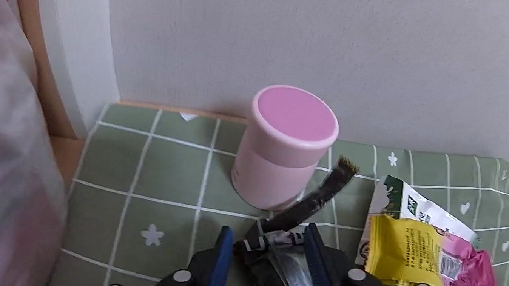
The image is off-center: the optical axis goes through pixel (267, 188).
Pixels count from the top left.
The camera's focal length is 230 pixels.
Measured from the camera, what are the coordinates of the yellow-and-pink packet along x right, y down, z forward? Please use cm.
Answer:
10.4, 5.2, 11.1
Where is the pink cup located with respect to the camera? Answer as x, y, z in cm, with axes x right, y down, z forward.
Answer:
0.9, -1.3, 11.2
